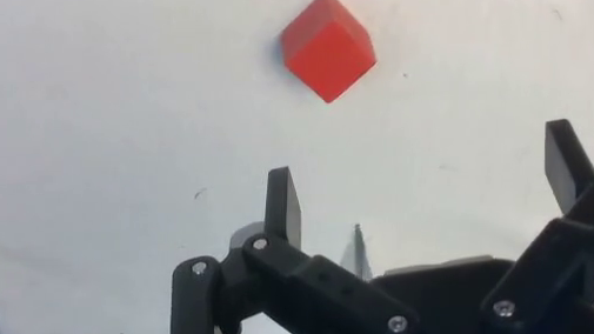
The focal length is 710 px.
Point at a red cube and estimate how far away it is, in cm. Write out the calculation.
Pixel: (327, 45)
Opposite edges: (297, 17), (356, 80)
Apparent size = sqrt((356 - 297)^2 + (80 - 17)^2) = 86 px
Actual size: about 6.6 cm
Depth = focal length * actual size / apparent size = 710 * 6.6 / 86 = 54.5 cm
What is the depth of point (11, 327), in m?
0.753
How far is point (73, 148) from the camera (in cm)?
61.0
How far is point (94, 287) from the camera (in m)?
0.725
